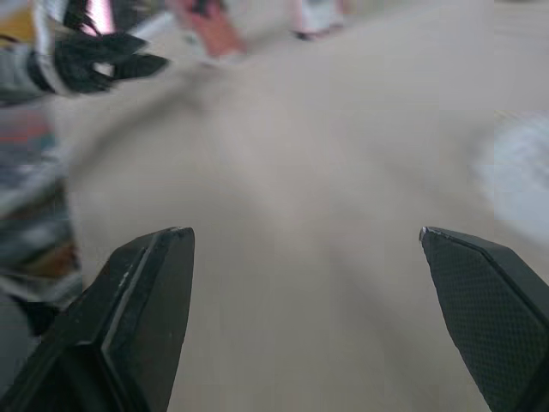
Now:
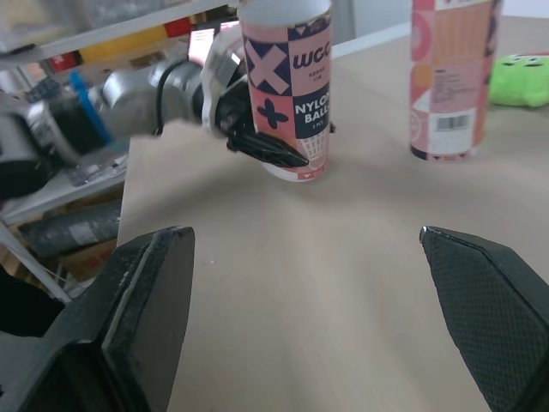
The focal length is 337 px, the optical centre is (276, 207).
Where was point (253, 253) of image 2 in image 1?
[185, 143]
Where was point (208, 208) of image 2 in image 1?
[141, 129]
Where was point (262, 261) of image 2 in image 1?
[193, 144]
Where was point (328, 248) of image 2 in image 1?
[241, 119]
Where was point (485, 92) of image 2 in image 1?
out of view
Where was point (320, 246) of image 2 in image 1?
[235, 120]
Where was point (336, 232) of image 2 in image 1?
[246, 107]
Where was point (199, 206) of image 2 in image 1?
[133, 131]
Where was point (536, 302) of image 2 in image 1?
on the gripper
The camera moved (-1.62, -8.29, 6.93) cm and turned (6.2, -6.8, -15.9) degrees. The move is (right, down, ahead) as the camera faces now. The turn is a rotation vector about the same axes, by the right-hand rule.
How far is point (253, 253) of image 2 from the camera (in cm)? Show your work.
In image 1: (185, 143)
Lens distortion: small
With the camera's turn undone = (185, 143) rotated by (-6.2, 6.8, 15.9) degrees = (243, 165)
Parallax in y = 165 - 253 = -88 px
Pixels from centre = 165 - 207 = -42 px
Depth = (focal length × move down - pixels from centre × move ahead) / parallax = (337 × (-8.29) - (-42) × 6.93) / (-88) = (-2793.73 - (-291.06)) / (-88) = -2502.67 / (-88) = 28.4 cm
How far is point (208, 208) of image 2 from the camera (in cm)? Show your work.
In image 1: (141, 129)
Lens distortion: small
With the camera's turn undone = (141, 129) rotated by (-6.2, 6.8, 15.9) degrees = (207, 142)
Parallax in y = 142 - 208 = -66 px
Pixels from centre = 142 - 207 = -65 px
Depth = (focal length × move down - pixels from centre × move ahead) / parallax = (337 × (-8.29) - (-65) × 6.93) / (-66) = (-2793.73 - (-450.45)) / (-66) = -2343.28 / (-66) = 35.5 cm
